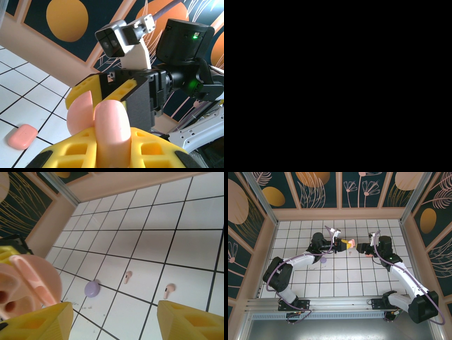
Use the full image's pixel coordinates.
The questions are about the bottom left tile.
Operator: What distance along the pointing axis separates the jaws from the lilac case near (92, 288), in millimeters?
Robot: 252 mm
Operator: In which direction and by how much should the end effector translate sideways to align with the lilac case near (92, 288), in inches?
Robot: left: 2.4 in
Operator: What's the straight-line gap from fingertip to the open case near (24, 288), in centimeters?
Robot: 6.2 cm
